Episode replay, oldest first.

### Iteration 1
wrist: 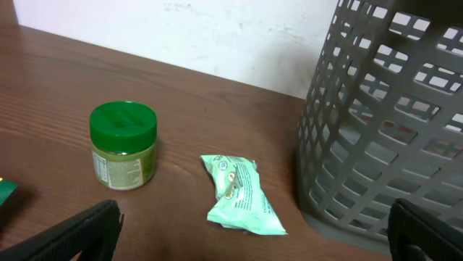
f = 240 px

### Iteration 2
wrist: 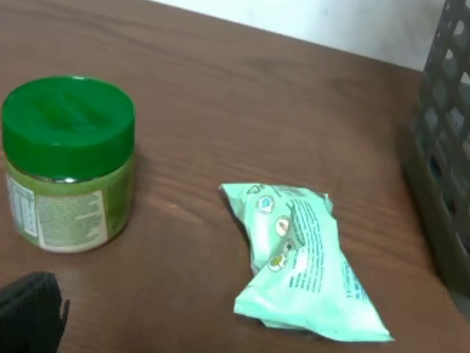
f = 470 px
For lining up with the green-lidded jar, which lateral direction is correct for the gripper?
left
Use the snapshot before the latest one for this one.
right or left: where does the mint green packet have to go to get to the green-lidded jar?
left
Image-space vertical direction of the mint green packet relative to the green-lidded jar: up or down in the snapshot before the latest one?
down
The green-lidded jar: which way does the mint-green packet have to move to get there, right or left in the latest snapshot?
left
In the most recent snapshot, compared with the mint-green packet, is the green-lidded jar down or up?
up
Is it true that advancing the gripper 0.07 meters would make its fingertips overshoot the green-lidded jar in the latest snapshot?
nope
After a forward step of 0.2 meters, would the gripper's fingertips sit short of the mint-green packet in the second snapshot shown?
nope
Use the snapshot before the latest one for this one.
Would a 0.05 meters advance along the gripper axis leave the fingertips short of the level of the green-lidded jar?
yep
